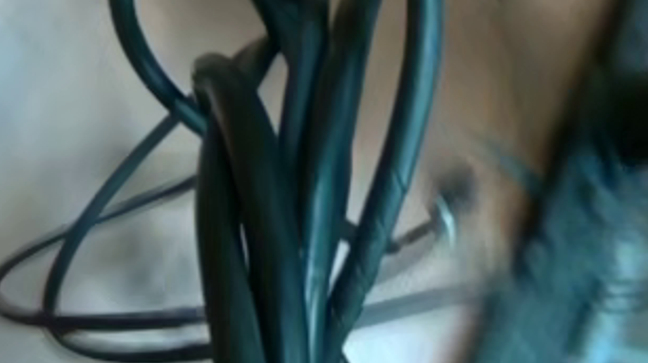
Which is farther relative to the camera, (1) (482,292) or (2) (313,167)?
(1) (482,292)

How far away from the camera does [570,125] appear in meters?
0.455

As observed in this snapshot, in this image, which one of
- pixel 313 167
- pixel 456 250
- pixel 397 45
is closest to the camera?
pixel 313 167

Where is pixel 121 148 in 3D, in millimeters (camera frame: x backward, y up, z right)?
(-313, 15, -93)

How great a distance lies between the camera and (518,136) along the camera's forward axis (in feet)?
1.449

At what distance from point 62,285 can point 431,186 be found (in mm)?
211

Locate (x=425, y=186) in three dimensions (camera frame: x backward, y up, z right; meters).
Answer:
(-0.403, -0.003, 0.058)

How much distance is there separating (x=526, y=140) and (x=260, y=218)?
1.289 ft

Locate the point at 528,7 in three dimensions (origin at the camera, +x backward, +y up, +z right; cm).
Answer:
(-44.5, 11.4, 13.3)

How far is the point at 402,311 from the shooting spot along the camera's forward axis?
39.8 cm

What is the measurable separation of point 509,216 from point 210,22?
225 millimetres

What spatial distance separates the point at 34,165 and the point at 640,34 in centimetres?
40.0

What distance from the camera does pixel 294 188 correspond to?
83 mm

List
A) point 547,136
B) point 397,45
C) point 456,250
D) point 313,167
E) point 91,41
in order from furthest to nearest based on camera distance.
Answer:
1. point 547,136
2. point 456,250
3. point 397,45
4. point 91,41
5. point 313,167

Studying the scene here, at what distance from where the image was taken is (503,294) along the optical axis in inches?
16.94

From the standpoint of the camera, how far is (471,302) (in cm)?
42.4

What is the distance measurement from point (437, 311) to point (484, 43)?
0.166m

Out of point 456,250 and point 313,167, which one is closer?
point 313,167

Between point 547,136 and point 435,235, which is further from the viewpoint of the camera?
point 547,136

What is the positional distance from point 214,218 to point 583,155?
1.327 feet

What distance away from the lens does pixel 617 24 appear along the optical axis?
0.475 m

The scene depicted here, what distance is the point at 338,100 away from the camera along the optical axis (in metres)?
0.091

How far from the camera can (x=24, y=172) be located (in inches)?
11.46
